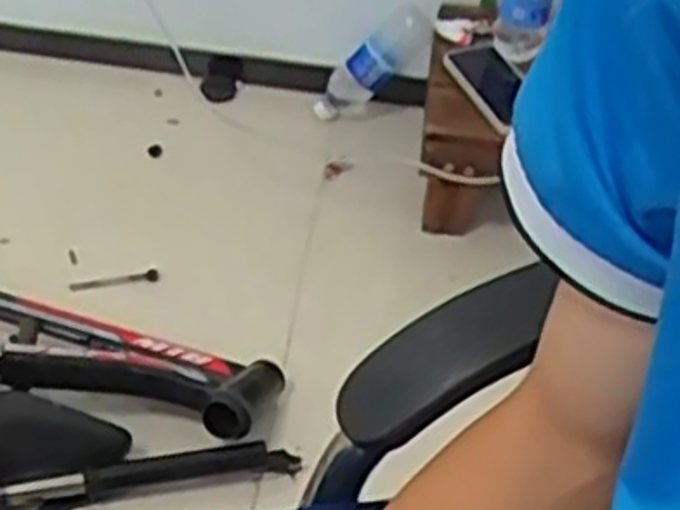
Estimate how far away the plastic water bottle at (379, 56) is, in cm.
160.9
